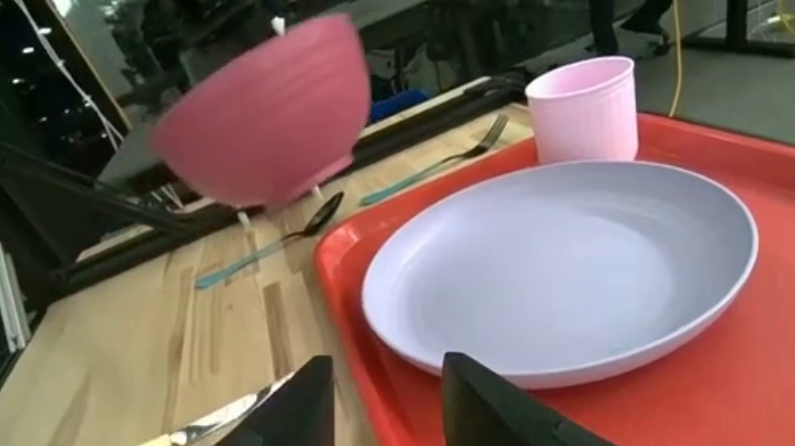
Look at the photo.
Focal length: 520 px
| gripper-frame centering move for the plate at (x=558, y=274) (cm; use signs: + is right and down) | [15.2, 6.9] |
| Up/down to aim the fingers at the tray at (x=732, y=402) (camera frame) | down |
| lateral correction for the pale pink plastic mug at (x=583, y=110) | right |
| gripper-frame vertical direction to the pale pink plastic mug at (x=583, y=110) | up |
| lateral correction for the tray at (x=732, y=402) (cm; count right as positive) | 18.7 |
